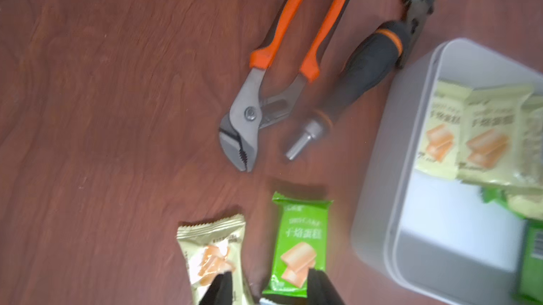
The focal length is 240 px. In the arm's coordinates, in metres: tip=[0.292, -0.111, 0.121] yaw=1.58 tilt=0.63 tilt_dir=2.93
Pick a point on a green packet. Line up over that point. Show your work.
Green packet: pixel (302, 234)
Spot straight below the gripper: (253, 225)
Error right in the picture ≈ 0.038 m
Error up in the picture ≈ -0.005 m
Picture right, in the arm's axes = (cos(yaw), sin(yaw)) = (cos(1.58), sin(1.58)) = (-0.009, 1.000)
Picture up, in the arm's axes = (-sin(yaw), cos(yaw)) = (-1.000, -0.009)
Move = error right × picture right + error up × picture up = 0.038 × (-0.009, 1.000) + (-0.005) × (-1.000, -0.009) = (0.005, 0.038) m
Goal = tip + move = (0.292, -0.111) + (0.005, 0.038) = (0.297, -0.073) m
Length of the move = √(0.005² + 0.038²) = 0.038 m
Already lined up (within 0.02 m)? 0.038 ≥ 0.02, so no
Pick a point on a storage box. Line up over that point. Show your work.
Storage box: pixel (442, 241)
Spot straight below the gripper: (253, 225)
Error right in the picture ≈ 0.178 m
Error up in the picture ≈ -0.020 m
Picture right, in the arm's axes = (cos(yaw), sin(yaw)) = (cos(1.58), sin(1.58)) = (-0.009, 1.000)
Picture up, in the arm's axes = (-sin(yaw), cos(yaw)) = (-1.000, -0.009)
Move = error right × picture right + error up × picture up = 0.178 × (-0.009, 1.000) + (-0.020) × (-1.000, -0.009) = (0.018, 0.178) m
Goal = tip + move = (0.292, -0.111) + (0.018, 0.178) = (0.310, 0.067) m
Length of the move = √(0.018² + 0.178²) = 0.179 m
Already lined up (within 0.02 m)? 0.179 ≥ 0.02, so no
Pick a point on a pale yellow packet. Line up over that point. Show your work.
Pale yellow packet: pixel (438, 151)
Spot straight below the gripper: (253, 225)
Error right in the picture ≈ 0.165 m
Error up in the picture ≈ 0.057 m
Picture right, in the arm's axes = (cos(yaw), sin(yaw)) = (cos(1.58), sin(1.58)) = (-0.009, 1.000)
Picture up, in the arm's axes = (-sin(yaw), cos(yaw)) = (-1.000, -0.009)
Move = error right × picture right + error up × picture up = 0.165 × (-0.009, 1.000) + 0.057 × (-1.000, -0.009) = (-0.058, 0.164) m
Goal = tip + move = (0.292, -0.111) + (-0.058, 0.164) = (0.234, 0.053) m
Length of the move = √((-0.058)² + 0.164²) = 0.174 m
Already lined up (within 0.02 m)? 0.174 ≥ 0.02, so no
